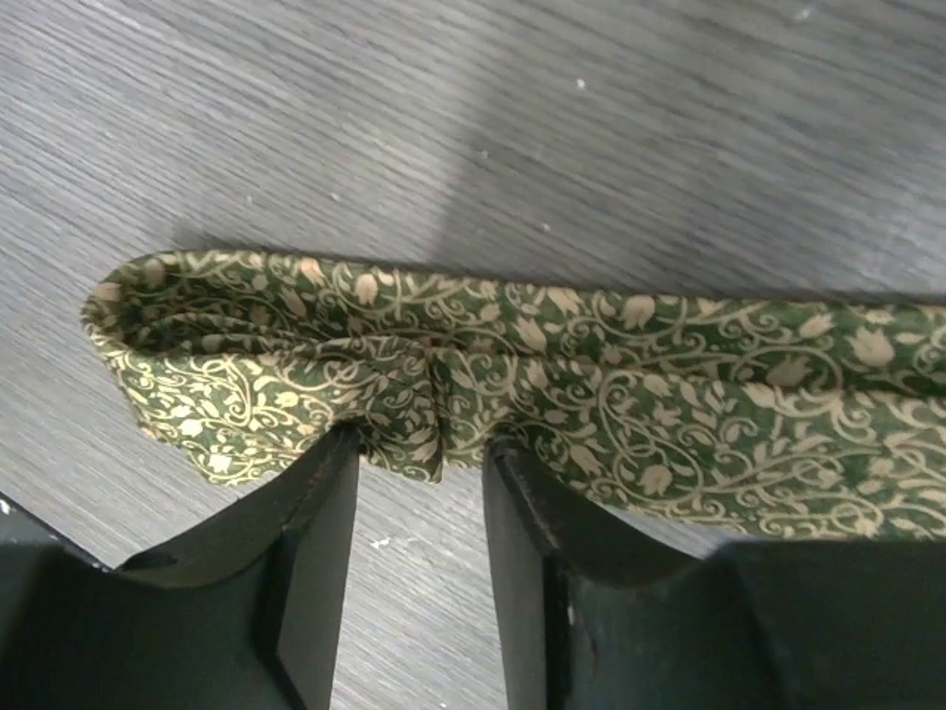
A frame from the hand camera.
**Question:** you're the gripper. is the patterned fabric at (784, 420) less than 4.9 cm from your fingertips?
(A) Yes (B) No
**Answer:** B

